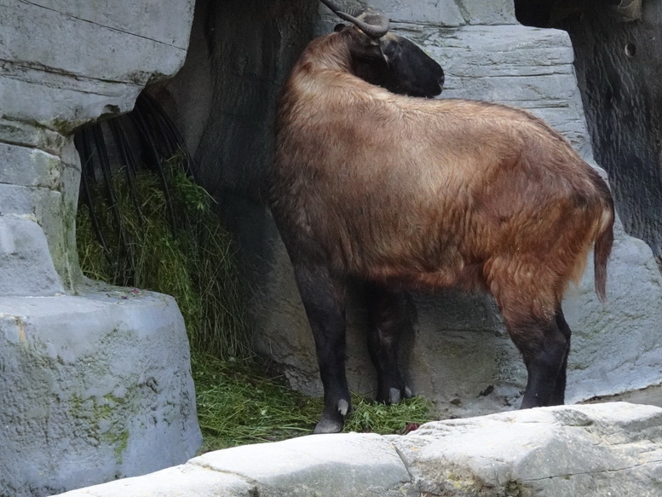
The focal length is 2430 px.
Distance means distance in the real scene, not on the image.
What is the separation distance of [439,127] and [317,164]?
666 mm

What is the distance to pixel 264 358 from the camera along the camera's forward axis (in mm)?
12724

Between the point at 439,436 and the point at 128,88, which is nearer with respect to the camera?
the point at 439,436

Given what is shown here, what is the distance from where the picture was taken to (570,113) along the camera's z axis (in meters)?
12.5

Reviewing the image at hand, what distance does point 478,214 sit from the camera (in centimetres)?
1026

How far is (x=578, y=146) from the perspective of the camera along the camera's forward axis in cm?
1239

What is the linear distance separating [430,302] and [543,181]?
6.16ft

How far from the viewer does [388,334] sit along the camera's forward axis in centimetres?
1166

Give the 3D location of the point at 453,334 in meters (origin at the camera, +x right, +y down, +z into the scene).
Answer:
(0.59, 0.42, 11.75)

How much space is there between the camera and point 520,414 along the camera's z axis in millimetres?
7110

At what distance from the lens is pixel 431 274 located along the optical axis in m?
10.7

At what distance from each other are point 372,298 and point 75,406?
132 inches

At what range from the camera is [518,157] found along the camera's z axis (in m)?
10.2

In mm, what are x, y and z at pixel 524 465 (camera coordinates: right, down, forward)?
(496, 555, 6228)

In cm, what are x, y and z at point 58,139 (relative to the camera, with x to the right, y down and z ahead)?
(-108, -43, 965)

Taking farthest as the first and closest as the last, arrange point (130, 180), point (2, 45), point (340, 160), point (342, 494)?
point (130, 180) > point (340, 160) > point (2, 45) > point (342, 494)

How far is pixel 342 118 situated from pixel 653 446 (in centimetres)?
425

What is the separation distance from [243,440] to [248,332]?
2.18m

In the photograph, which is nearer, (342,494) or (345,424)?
(342,494)

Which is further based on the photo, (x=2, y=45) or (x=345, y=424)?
(x=345, y=424)

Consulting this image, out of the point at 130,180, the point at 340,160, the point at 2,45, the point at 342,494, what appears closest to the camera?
the point at 342,494

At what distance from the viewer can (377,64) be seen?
38.7ft

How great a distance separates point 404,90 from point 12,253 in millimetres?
3392
